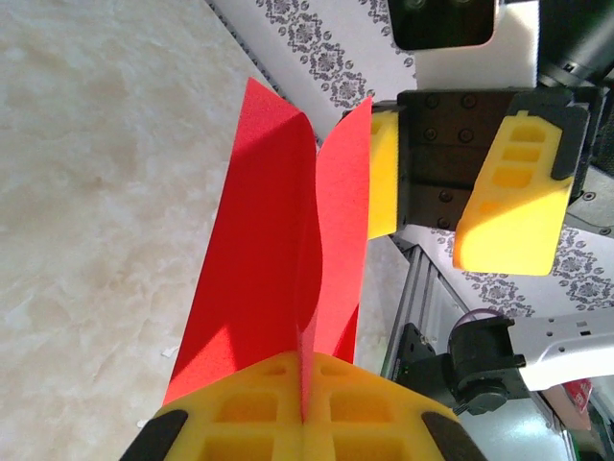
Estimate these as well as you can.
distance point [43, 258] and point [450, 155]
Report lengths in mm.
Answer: about 270 mm
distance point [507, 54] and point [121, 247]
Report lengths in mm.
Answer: about 289 mm
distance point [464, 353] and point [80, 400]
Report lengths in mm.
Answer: about 370 mm
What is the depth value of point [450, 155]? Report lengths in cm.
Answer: about 17.8 cm
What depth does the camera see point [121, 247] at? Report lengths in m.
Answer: about 0.306 m
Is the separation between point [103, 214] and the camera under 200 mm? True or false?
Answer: false
